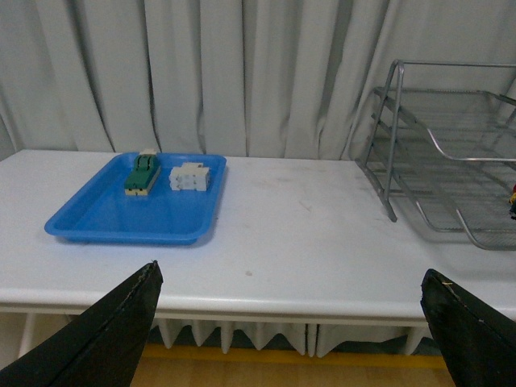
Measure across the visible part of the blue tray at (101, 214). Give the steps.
Actual size ~ 26.3 cm
Edge pixels: (73, 196), (217, 200)
Apparent size = sqrt((217 - 73)**2 + (200 - 196)**2) = 144 px
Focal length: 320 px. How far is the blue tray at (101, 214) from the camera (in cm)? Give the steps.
Depth = focal length * actual size / apparent size = 320 * 26.3 / 144 = 58.4 cm
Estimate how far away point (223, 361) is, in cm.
114.9
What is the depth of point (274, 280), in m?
0.461
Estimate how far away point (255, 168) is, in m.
0.780
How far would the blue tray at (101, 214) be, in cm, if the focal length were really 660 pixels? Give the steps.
Depth = focal length * actual size / apparent size = 660 * 26.3 / 144 = 120.5 cm
